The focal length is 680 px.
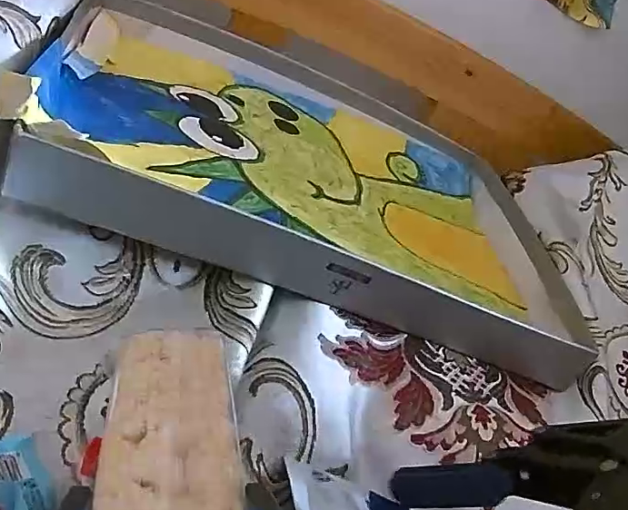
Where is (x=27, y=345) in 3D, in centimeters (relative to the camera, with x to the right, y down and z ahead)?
(-12.4, 3.8, 27.3)

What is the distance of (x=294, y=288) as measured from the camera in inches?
13.27

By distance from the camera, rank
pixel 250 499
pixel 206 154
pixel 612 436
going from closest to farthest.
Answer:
pixel 250 499 → pixel 612 436 → pixel 206 154

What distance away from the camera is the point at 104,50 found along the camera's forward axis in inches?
17.61

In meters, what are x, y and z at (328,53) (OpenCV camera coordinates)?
(0.017, -0.167, 0.542)

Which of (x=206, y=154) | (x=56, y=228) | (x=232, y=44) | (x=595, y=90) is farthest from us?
(x=595, y=90)

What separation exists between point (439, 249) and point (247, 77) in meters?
0.198

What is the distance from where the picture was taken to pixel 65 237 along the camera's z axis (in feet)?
1.027

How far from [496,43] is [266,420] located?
19.79 inches

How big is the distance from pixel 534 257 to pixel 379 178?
0.435 ft

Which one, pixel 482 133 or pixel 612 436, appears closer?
pixel 612 436

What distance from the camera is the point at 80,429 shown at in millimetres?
239

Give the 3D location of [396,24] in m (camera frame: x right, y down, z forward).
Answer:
(0.075, -0.192, 0.539)

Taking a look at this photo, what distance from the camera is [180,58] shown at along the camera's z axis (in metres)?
0.495

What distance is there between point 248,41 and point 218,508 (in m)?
0.458

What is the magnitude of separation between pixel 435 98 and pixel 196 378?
0.474 m

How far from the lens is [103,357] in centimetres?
27.9

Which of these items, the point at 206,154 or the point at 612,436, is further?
the point at 206,154

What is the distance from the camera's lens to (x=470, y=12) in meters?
0.618

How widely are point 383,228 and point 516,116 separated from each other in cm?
23.8

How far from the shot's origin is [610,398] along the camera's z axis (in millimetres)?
436

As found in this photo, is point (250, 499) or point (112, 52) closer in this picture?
point (250, 499)

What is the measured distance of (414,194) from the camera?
0.528m
